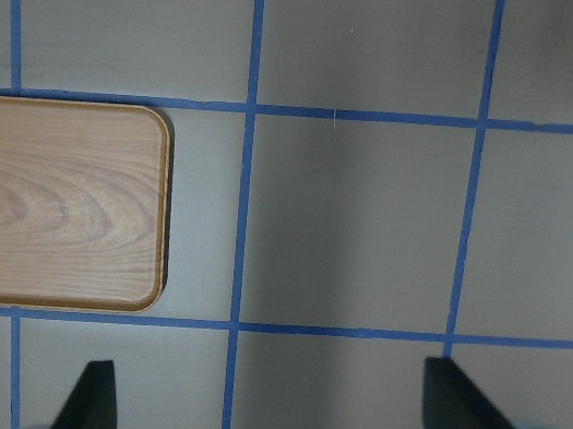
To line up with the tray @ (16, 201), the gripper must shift left.
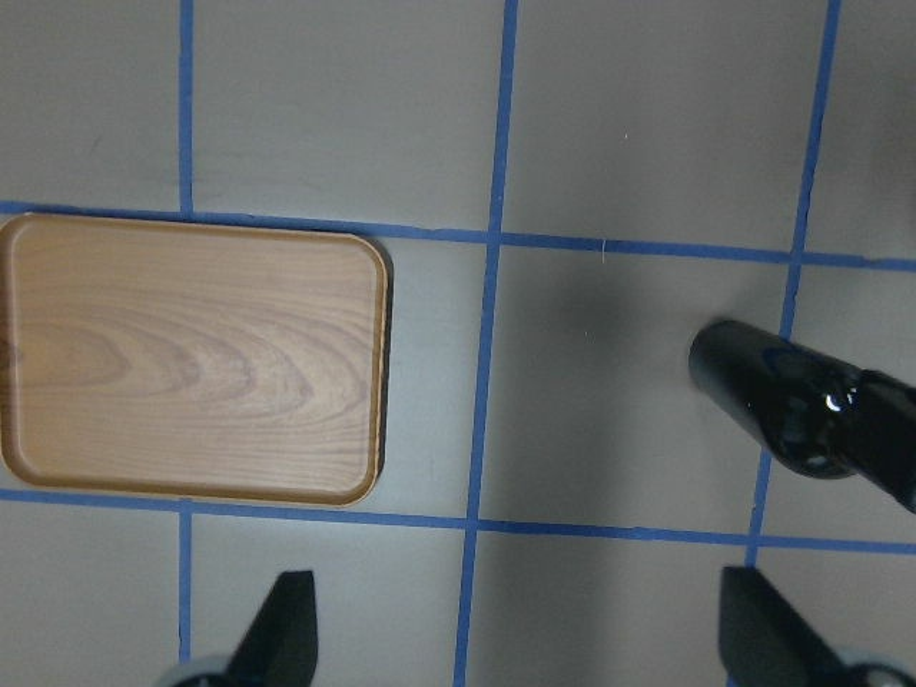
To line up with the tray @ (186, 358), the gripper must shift left.
